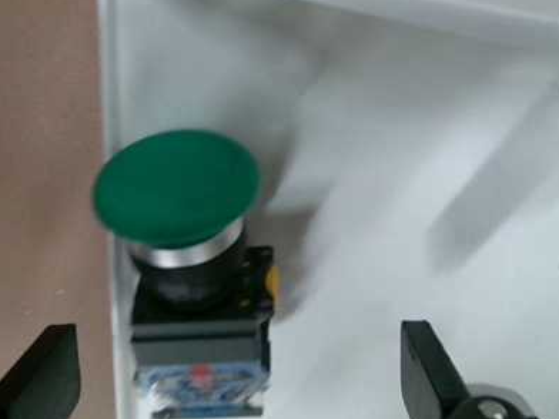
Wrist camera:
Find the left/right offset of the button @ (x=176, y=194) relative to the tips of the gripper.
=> Left 1.2 cm
